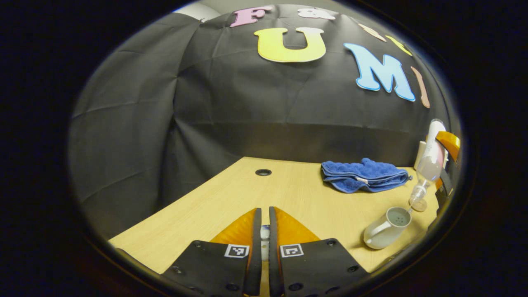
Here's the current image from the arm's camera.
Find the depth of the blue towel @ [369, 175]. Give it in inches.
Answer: It's 12.5 inches away.
